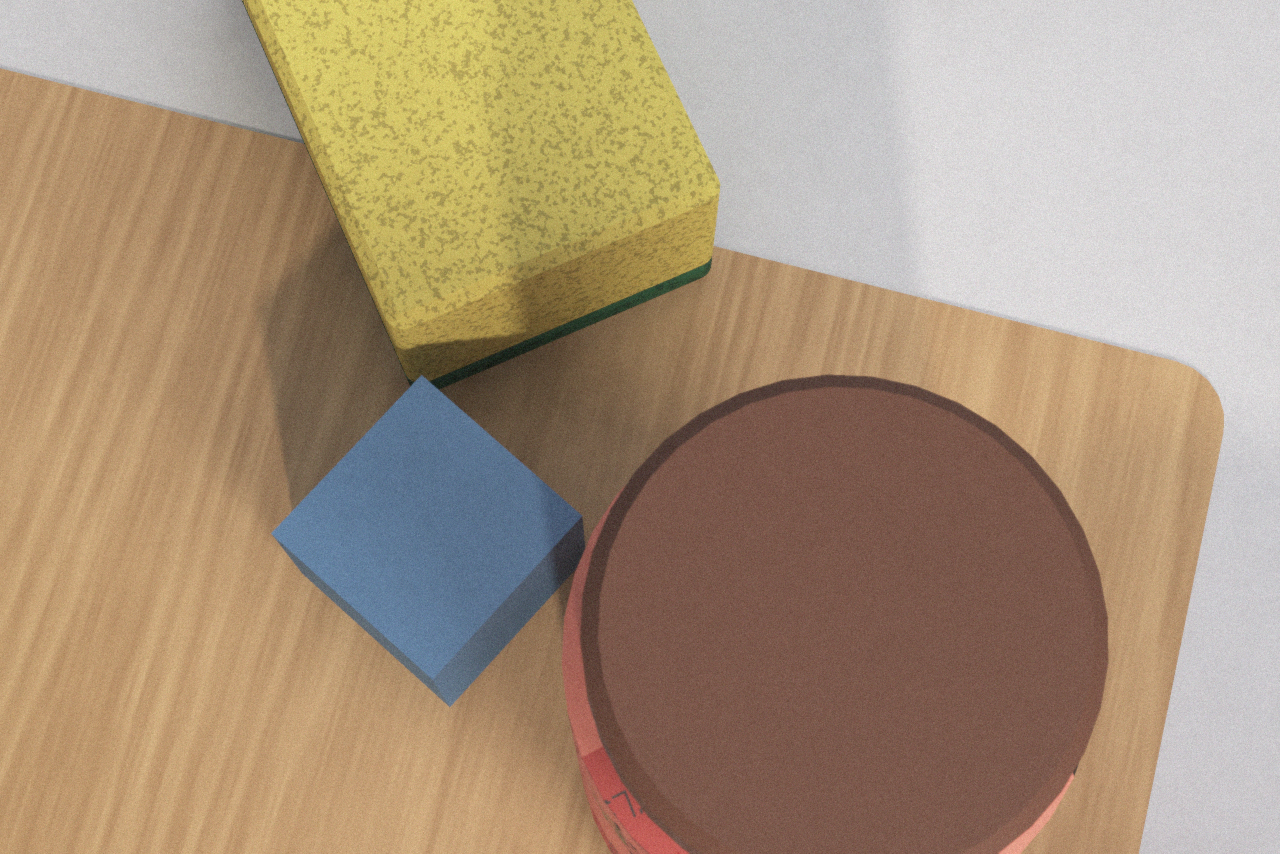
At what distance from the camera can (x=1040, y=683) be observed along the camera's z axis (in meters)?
0.238

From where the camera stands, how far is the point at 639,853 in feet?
0.881

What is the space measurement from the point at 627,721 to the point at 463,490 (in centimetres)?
10.3

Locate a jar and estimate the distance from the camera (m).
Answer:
(833, 633), 0.239 m

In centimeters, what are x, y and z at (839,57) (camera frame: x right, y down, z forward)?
(3.5, -6.5, 38.9)

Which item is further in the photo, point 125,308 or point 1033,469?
point 125,308

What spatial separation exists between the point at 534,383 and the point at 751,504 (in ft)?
0.442

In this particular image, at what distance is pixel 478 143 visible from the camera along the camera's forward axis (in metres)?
0.340

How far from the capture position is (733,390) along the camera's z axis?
373 millimetres

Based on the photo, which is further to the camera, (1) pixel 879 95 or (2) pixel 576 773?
(1) pixel 879 95

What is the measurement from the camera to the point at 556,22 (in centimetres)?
34.5

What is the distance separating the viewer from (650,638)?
0.239m

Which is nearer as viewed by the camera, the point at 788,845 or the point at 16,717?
the point at 788,845

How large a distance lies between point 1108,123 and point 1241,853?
127 millimetres

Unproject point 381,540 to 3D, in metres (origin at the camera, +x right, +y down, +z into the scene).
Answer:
(-0.039, 0.017, 0.332)

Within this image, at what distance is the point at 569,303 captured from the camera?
35.8cm

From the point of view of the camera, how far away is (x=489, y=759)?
35.7cm

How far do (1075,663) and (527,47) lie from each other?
0.493ft
